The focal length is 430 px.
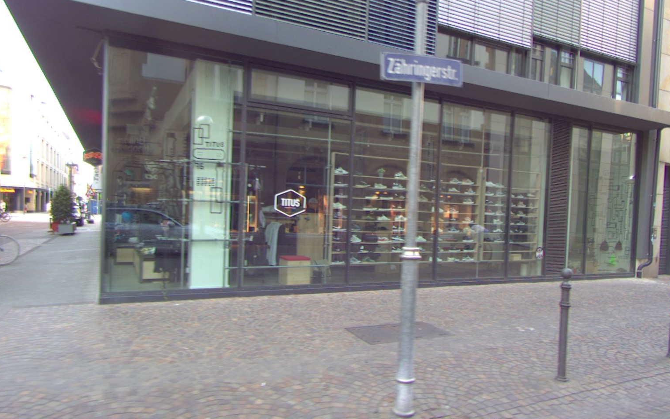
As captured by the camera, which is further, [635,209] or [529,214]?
[635,209]

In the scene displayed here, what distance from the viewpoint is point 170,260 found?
22.5 feet

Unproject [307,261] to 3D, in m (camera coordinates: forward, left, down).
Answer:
(8.93, 0.57, 1.04)

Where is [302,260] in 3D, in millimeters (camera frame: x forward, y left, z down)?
(7947, 601, 916)

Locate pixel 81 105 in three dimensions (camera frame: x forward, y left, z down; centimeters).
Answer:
(1134, 684, -267)

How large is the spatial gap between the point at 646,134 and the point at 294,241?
995 centimetres

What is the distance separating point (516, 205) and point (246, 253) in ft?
20.3

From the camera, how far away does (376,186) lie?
54.6 feet

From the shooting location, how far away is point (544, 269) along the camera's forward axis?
1065 cm

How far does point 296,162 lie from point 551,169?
39.3 ft

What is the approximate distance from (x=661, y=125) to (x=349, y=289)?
1075 cm

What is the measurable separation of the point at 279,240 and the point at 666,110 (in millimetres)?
11631

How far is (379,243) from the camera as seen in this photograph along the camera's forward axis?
1019cm

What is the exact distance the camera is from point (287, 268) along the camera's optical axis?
25.6 feet

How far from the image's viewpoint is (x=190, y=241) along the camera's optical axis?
7.11m

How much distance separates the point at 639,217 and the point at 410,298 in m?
8.48

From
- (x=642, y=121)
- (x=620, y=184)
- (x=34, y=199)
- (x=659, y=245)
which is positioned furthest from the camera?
(x=34, y=199)

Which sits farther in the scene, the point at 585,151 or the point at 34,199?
the point at 34,199

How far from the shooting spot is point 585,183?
13416 mm

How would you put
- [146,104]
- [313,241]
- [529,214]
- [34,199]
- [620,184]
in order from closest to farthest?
[146,104]
[313,241]
[529,214]
[620,184]
[34,199]

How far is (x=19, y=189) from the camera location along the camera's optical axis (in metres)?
57.8

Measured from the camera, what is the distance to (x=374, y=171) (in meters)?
16.6

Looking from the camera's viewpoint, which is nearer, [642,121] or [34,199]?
[642,121]
